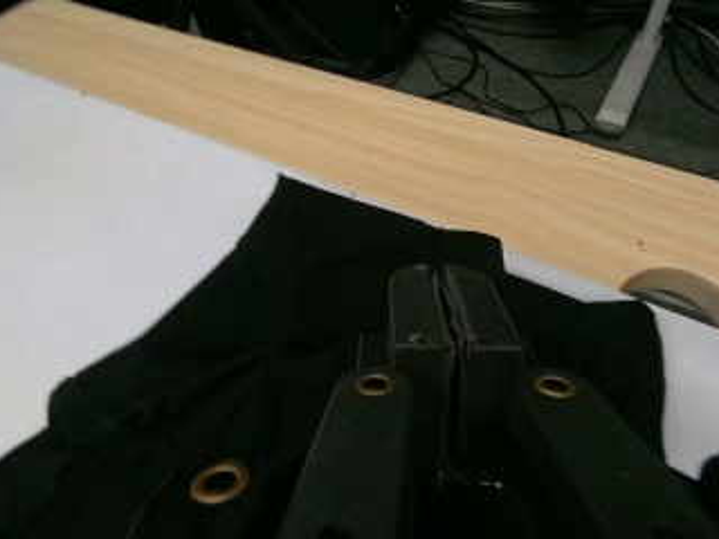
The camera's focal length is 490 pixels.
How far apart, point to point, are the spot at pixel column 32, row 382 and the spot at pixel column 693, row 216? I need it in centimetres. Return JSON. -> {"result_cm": 29.9}
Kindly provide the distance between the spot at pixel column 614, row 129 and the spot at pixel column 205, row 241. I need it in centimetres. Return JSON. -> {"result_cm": 114.4}
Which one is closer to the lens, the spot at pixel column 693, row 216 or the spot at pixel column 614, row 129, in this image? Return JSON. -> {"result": "spot at pixel column 693, row 216"}
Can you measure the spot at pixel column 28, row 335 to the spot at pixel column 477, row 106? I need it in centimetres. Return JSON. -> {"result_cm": 120.7}
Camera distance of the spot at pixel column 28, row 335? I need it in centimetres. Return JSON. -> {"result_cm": 21.6}
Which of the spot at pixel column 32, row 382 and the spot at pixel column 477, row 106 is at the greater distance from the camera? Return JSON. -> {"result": "spot at pixel column 477, row 106"}
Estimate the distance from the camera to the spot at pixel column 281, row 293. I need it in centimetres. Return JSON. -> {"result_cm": 20.4}
